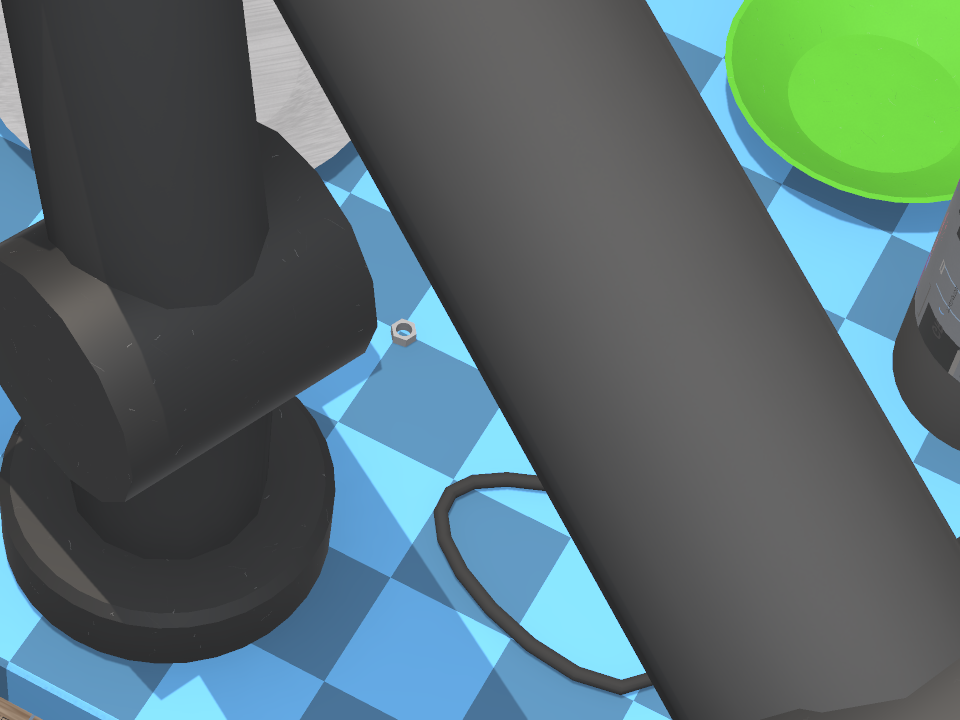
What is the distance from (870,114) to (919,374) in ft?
0.510

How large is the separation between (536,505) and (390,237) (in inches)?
5.63

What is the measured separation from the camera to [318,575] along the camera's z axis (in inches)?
40.75

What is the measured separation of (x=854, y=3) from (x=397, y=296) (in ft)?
0.885

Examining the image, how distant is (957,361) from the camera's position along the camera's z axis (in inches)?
42.18

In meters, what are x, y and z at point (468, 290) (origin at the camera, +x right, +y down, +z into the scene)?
(-0.003, -0.015, 0.592)

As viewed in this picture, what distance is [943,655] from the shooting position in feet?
1.848

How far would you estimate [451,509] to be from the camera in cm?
106.5

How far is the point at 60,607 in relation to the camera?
0.997 metres

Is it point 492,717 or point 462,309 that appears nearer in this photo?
point 462,309

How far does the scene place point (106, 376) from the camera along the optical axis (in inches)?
34.13

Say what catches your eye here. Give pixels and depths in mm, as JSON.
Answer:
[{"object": "nut", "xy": [403, 326], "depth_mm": 1111}]

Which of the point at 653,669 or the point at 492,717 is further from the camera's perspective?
the point at 492,717

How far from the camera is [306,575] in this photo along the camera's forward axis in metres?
1.015

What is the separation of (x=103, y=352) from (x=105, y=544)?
0.494ft

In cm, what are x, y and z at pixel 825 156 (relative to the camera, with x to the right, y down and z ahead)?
(15.2, -8.9, 118.3)

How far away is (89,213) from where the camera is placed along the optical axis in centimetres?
85.4
